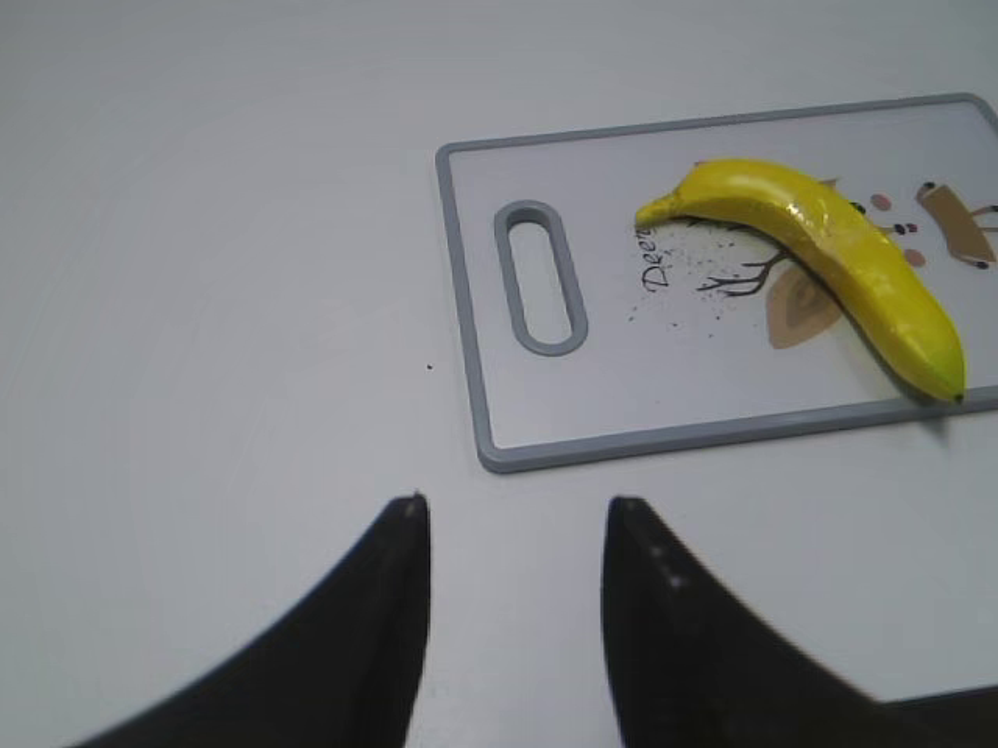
gap fingertips the slot handle	31.7 cm
lateral correction for the board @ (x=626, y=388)	right
the board approach depth from the gripper tips	24.9 cm
